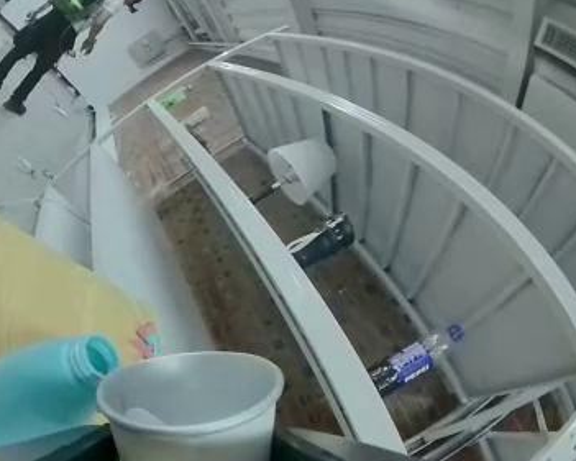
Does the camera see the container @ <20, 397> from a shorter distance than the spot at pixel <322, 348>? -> Yes
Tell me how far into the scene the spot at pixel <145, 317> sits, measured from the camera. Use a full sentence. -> The estimated depth of the spot at pixel <145, 317> from the camera is 15.2in.
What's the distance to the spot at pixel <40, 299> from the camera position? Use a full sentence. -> The camera is separated from the spot at pixel <40, 299> by 7.1in.
